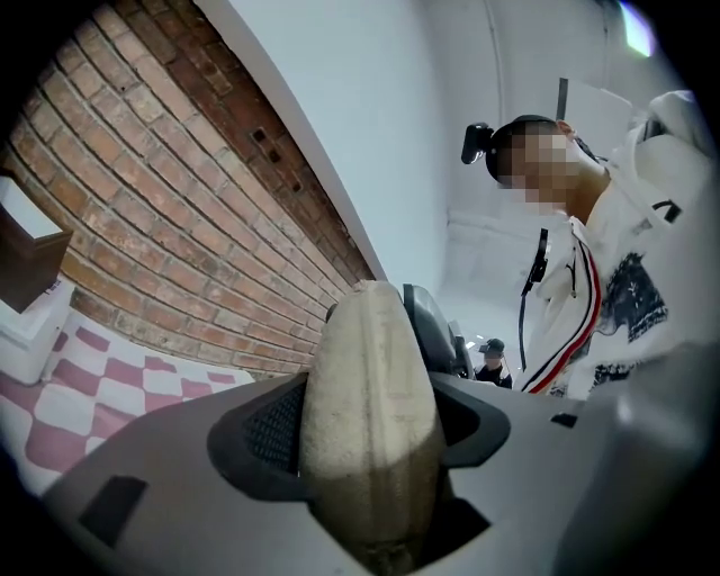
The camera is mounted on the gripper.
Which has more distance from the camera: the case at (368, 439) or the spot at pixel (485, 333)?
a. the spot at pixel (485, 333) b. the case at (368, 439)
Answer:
a
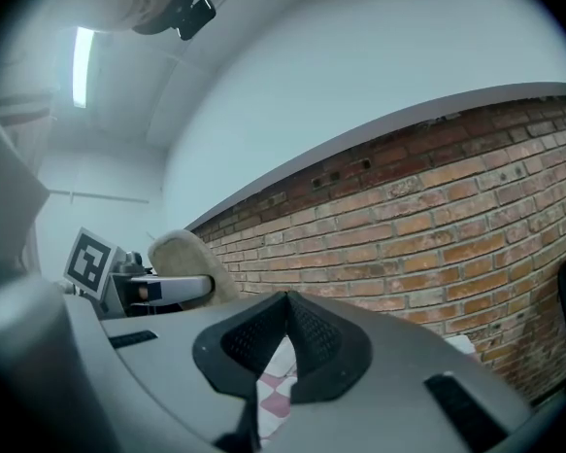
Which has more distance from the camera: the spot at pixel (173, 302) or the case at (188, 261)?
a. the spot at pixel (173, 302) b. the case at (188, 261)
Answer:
b
